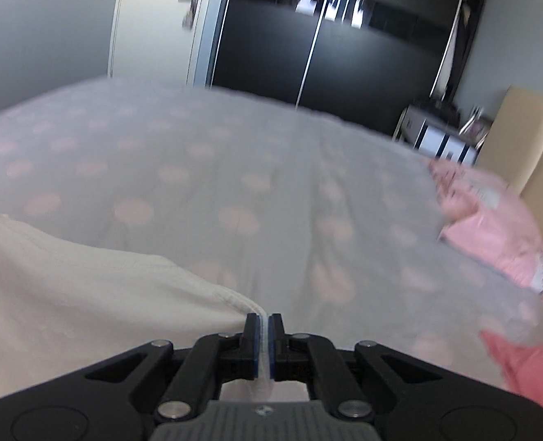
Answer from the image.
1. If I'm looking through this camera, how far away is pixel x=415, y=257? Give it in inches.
Estimated at 21.8 inches.
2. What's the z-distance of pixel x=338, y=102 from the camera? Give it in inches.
82.0 inches from the camera.
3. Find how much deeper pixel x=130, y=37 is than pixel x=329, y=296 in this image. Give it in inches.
Just about 64.6 inches.
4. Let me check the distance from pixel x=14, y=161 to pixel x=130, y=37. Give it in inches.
approx 85.4 inches
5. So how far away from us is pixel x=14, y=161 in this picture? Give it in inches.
Maybe 20.1 inches.
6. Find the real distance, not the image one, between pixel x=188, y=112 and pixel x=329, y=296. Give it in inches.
Around 31.2 inches, point to point.
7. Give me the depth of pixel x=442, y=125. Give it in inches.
The depth is 57.1 inches.
